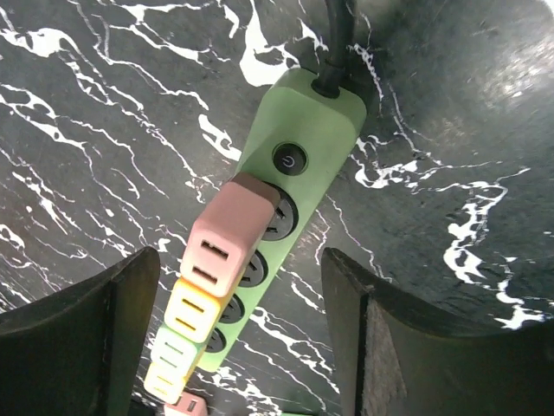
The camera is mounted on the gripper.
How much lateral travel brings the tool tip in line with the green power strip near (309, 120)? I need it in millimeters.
right: 31 mm
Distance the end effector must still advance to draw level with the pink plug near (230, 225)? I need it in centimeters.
1.3 cm
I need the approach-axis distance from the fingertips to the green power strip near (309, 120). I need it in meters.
0.052 m
